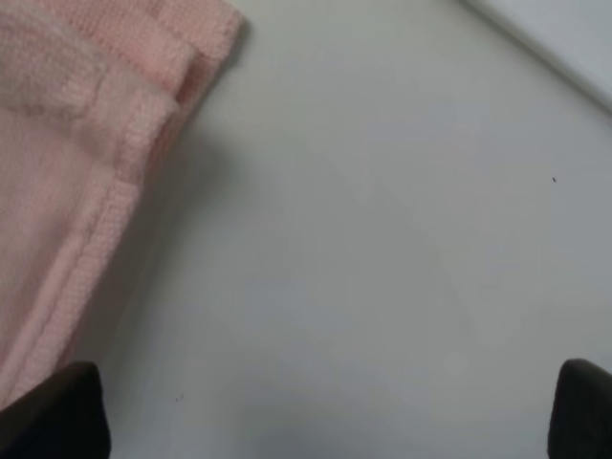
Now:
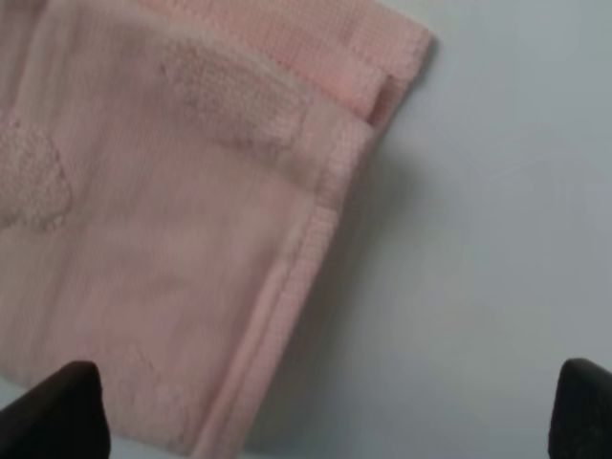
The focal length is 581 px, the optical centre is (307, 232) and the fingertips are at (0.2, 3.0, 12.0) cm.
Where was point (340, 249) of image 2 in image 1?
[149, 232]
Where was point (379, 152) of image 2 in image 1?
[189, 131]
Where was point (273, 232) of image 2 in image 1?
[65, 205]
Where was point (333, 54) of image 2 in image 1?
[139, 25]
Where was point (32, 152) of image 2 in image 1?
out of view
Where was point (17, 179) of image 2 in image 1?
out of view
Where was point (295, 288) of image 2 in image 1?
[89, 264]
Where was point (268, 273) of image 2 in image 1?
[59, 248]
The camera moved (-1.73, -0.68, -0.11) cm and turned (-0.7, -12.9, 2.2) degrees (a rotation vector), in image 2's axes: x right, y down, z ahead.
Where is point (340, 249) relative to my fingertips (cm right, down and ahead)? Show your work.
In image 1: (149, 232)
Lens distortion: small
Corrected for the turn = (149, 232) rotated by (0.7, 12.9, -2.2) degrees = (283, 228)
Shift in x = 283 - 340 = -57 px
Pixels from centre = 283 - 307 = -24 px
Depth = (focal length * move right - pixels from centre * move ahead) / shift = (581 * (-1.73) - (-24) * (-0.11)) / (-57) = (-1005.13 - 2.64) / (-57) = -1007.77 / (-57) = 17.7 cm
Right of the camera = (x - centre x) * depth / focal length = (340 - 307) * 17.7 / 581 = 1.0 cm
Down from the camera = (y - centre y) * depth / focal length = (249 - 232) * 17.7 / 581 = 0.5 cm
From the fingertips = (right, down, depth) - fingertips = (1.0, 0.5, 17.7) - (0.2, 3.0, 12.0) = (0.8, -2.5, 5.7) cm
Is that point where the fingertips would close? no
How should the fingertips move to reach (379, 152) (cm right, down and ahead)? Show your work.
In image 1: (189, 131)
Lens distortion: small
Corrected for the turn = (189, 131) rotated by (0.7, 12.9, -2.2) degrees = (317, 128)
Shift in x = 317 - 379 = -62 px
Pixels from centre = 317 - 307 = 10 px
Depth = (focal length * move right - pixels from centre * move ahead) / shift = (581 * (-1.73) - 10 * (-0.11)) / (-62) = (-1005.13 - (-1.1)) / (-62) = -1004.03 / (-62) = 16.2 cm
Right of the camera = (x - centre x) * depth / focal length = (379 - 307) * 16.2 / 581 = 2.0 cm
Down from the camera = (y - centre y) * depth / focal length = (152 - 232) * 16.2 / 581 = -2.2 cm
From the fingertips = (right, down, depth) - fingertips = (2.0, -2.2, 16.2) - (0.2, 3.0, 12.0) = (1.8, -5.2, 4.2) cm
Is that point where the fingertips would close? no
